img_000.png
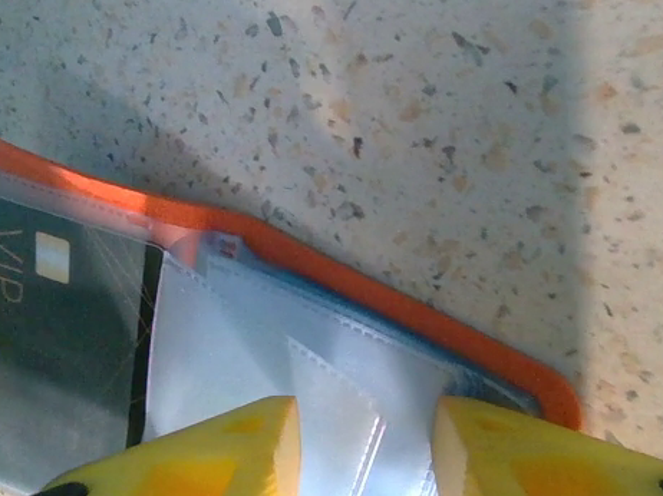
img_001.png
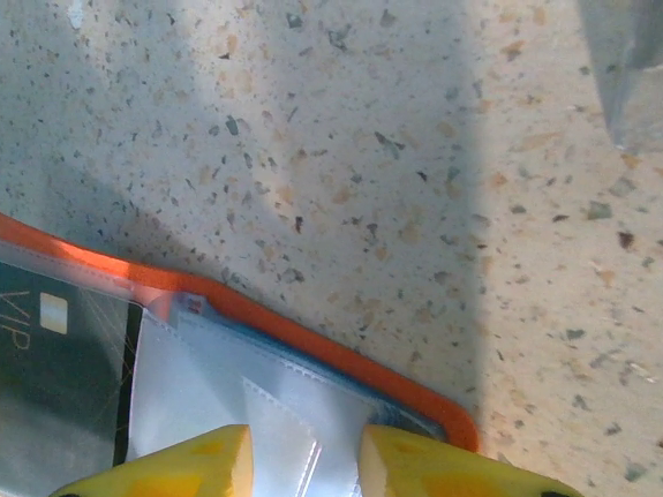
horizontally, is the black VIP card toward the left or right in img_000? left
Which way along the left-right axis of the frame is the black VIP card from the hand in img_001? left
